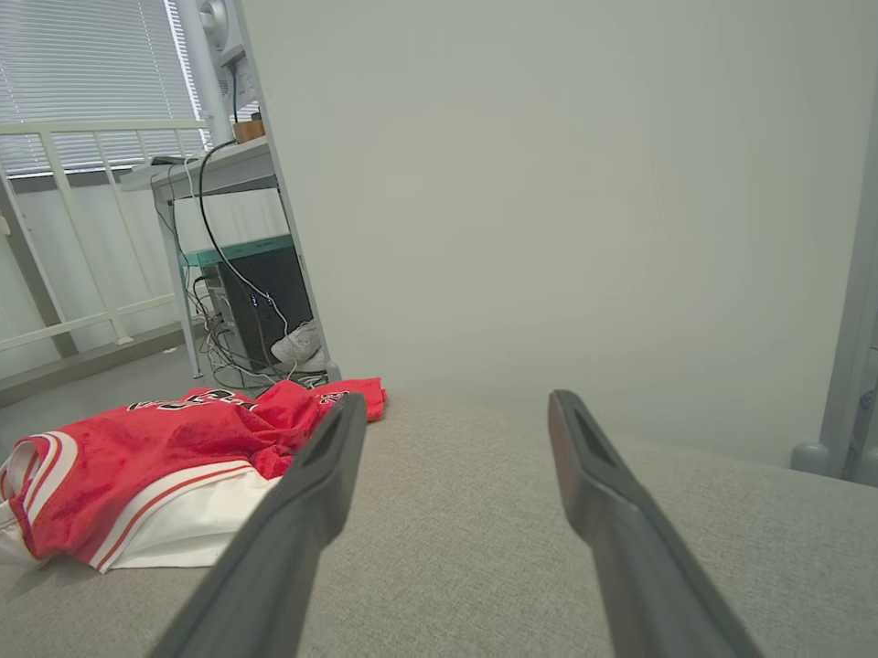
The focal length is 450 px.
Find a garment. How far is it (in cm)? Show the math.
Location: (112, 481)
Opposite edges: (173, 401), (187, 564)
Size in pixels = √((187 - 173)² + (564 - 401)²) = 164 px
Actual size ≈ 13.2 cm
Depth = focal length · actual size / size in pixels = 450 · 13.2 / 164 = 36.2 cm
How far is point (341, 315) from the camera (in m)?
1.02
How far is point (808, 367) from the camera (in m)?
0.53
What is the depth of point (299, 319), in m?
1.83
